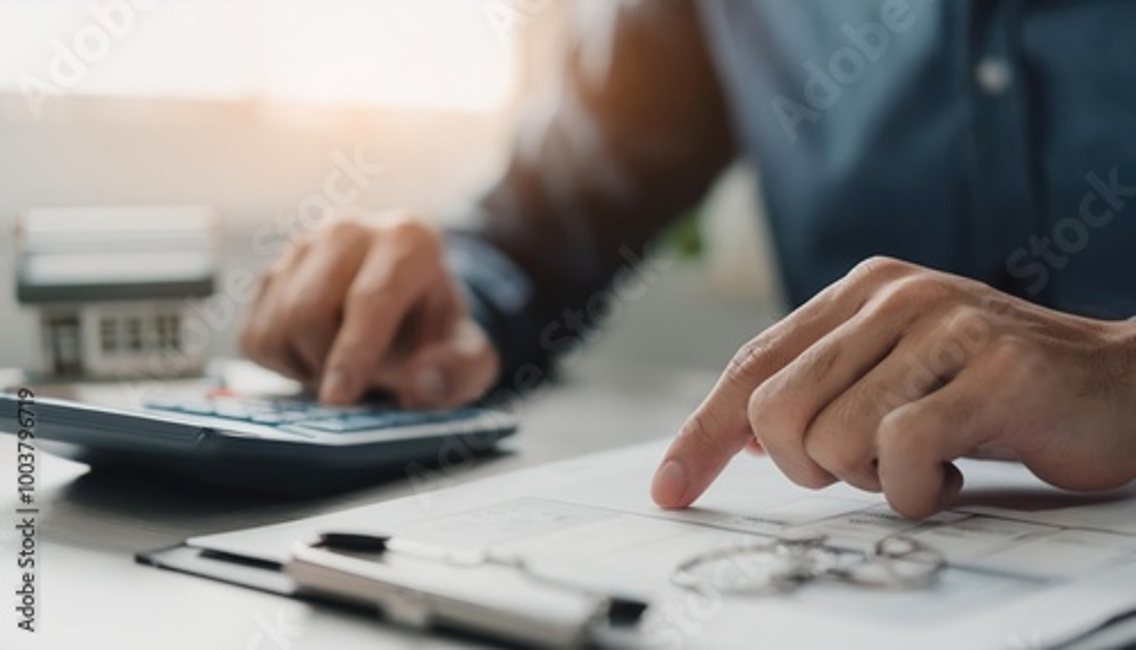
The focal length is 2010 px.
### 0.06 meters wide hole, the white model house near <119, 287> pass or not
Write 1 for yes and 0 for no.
0

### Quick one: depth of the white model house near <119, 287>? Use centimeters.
Depth: 87.0 centimeters.

